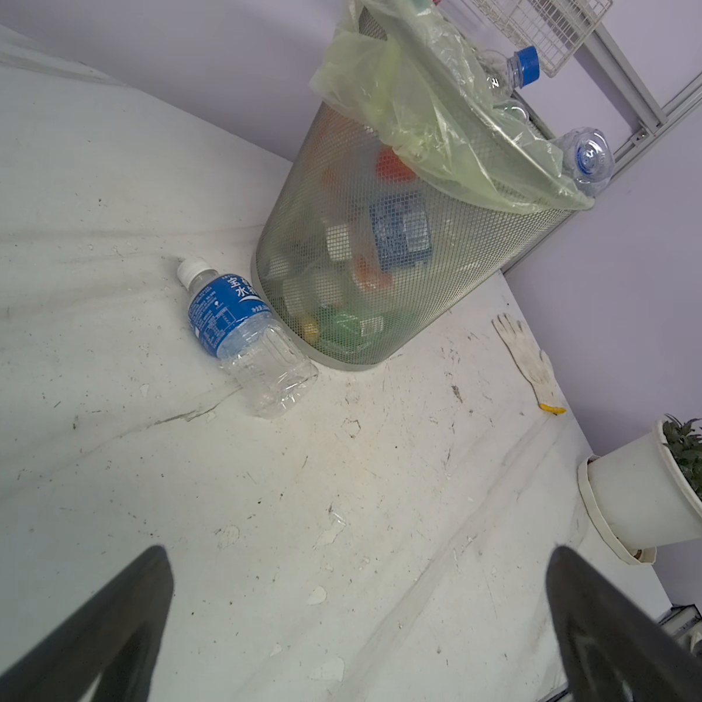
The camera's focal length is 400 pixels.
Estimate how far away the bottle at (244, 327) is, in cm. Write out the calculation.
Real size ~ 6.3 cm
Opposite edges: (211, 354), (269, 308)
Apparent size = sqrt((269 - 211)**2 + (354 - 308)**2) = 74 px
Distance = focal length * real size / apparent size = 400 * 6.3 / 74 = 34.1 cm
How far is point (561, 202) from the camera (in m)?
0.287
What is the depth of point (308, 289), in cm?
40.0
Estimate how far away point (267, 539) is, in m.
0.318
